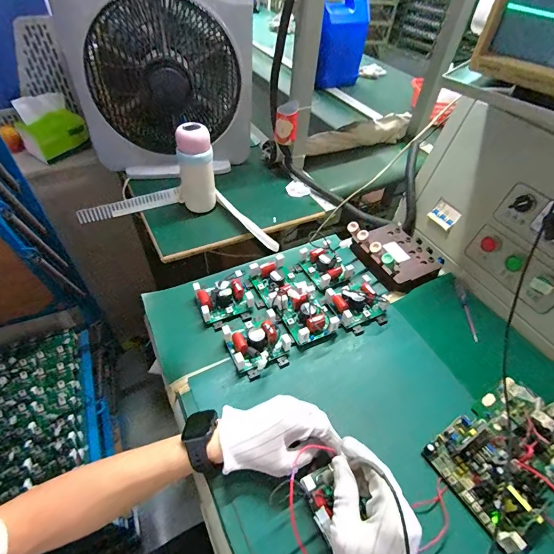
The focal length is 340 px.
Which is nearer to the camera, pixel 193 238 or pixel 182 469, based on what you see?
pixel 182 469

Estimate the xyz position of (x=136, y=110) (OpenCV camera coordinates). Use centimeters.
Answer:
(-32.6, -38.8, 79.3)

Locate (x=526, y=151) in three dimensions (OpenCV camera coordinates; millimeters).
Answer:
(382, -192, 522)

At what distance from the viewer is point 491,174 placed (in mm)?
571

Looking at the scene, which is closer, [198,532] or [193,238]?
[198,532]

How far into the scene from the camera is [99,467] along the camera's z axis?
1.333 feet

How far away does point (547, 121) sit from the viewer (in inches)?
16.76

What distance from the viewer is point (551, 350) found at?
528 mm

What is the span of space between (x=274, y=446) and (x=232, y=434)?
0.178 feet

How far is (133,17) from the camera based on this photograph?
0.644 m

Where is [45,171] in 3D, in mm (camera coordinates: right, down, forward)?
(-598, -274, 882)

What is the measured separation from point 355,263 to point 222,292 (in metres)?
0.280

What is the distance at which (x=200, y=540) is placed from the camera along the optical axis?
55.3cm

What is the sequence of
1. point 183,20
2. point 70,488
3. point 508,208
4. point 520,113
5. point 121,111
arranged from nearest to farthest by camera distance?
point 70,488
point 520,113
point 508,208
point 183,20
point 121,111

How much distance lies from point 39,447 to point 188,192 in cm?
68.0

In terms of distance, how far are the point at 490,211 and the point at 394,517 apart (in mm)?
503

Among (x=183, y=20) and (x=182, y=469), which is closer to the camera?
(x=182, y=469)

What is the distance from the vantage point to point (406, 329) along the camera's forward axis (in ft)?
1.848

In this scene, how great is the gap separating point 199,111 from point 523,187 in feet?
2.249

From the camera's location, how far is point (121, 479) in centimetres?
38.7

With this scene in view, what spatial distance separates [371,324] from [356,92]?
4.004ft

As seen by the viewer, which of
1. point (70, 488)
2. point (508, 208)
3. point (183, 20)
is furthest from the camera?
point (183, 20)

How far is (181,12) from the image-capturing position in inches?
26.06
